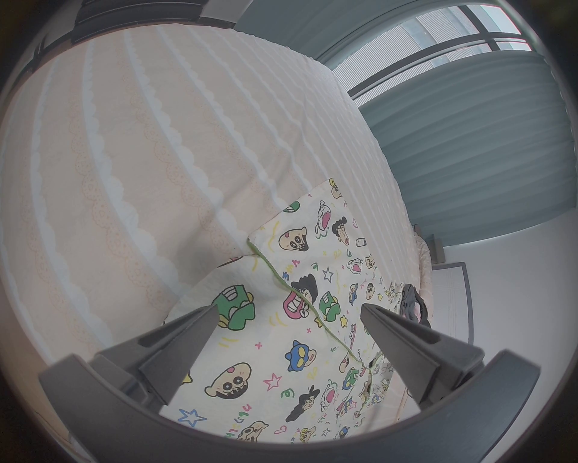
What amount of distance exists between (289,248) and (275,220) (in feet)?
0.13

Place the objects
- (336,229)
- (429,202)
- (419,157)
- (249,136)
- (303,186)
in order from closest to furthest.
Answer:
1. (249,136)
2. (303,186)
3. (336,229)
4. (419,157)
5. (429,202)

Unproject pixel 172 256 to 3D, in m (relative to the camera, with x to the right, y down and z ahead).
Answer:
(-0.098, 0.021, 0.113)

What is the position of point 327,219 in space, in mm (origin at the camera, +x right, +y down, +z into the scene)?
(68, -21, 265)

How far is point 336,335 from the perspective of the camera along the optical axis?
220 mm

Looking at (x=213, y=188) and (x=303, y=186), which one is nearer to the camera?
(x=213, y=188)

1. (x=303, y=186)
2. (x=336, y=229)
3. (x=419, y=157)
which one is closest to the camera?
(x=303, y=186)

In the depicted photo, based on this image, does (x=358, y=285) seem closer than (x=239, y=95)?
No

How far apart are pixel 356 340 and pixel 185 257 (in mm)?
333

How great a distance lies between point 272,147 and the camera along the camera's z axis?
221 mm

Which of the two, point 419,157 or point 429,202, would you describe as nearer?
point 419,157

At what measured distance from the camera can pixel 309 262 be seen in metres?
0.22

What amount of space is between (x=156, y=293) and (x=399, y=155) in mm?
1631

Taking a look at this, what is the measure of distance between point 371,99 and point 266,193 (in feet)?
4.82

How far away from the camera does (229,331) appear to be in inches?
5.01

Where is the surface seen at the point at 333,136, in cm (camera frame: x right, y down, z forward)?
(12.5, -26.7, 38.7)

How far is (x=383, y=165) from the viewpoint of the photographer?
78.9 centimetres

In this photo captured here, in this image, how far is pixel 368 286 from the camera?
33.1 centimetres

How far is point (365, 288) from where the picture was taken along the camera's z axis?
12.51 inches

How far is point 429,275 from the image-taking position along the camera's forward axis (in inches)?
35.69

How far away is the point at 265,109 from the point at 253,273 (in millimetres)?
268

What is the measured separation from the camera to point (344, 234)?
11.70 inches

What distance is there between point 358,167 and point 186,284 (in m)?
0.53
